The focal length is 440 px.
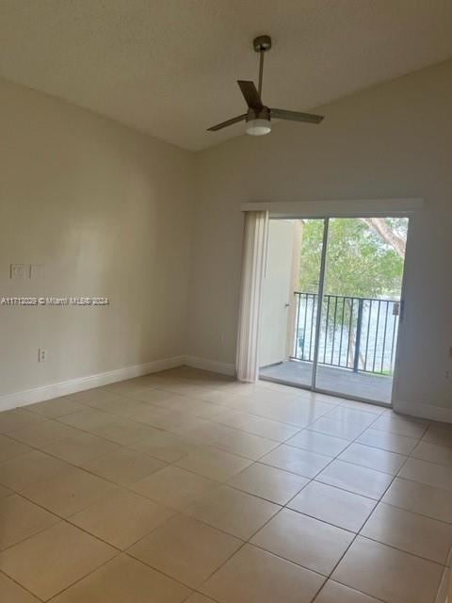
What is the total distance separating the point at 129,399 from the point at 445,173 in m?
3.75

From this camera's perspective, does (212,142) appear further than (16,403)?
Yes

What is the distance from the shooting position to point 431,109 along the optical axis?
4.21 m

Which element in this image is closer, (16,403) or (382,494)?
(382,494)

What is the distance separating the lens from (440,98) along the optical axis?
13.7ft

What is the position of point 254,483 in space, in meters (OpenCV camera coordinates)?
(0.19, 1.18, 2.87)

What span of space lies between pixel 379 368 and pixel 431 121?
9.08ft

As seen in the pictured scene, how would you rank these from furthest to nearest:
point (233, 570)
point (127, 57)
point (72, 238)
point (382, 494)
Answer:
1. point (72, 238)
2. point (127, 57)
3. point (382, 494)
4. point (233, 570)

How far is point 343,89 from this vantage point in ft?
14.6

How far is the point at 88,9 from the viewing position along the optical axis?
294 cm

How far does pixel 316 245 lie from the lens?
17.2ft

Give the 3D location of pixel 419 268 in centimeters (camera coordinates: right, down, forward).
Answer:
(190, -33, 434)

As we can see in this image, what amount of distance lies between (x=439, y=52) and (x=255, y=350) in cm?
348

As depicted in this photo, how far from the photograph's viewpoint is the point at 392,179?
444 cm

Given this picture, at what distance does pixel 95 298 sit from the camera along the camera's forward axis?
4660mm

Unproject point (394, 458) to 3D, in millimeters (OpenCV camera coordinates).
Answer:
(1280, 1194, 3375)

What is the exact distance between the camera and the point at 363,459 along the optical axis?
3328 millimetres

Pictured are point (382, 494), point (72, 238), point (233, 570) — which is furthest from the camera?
point (72, 238)

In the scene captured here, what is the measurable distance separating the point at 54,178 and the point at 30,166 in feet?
0.81

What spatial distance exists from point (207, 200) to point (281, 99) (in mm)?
1606

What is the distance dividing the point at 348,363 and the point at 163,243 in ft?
9.08

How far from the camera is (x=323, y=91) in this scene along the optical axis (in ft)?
14.6

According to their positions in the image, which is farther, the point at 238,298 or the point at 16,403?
the point at 238,298
